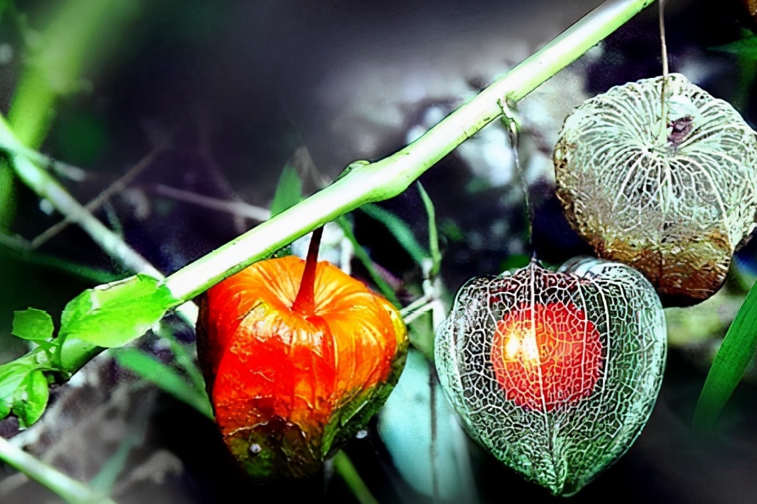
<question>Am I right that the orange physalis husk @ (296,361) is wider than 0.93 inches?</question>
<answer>yep</answer>
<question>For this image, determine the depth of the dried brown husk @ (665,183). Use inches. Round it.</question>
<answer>9 inches</answer>
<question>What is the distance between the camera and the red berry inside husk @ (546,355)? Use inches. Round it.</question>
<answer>9 inches</answer>
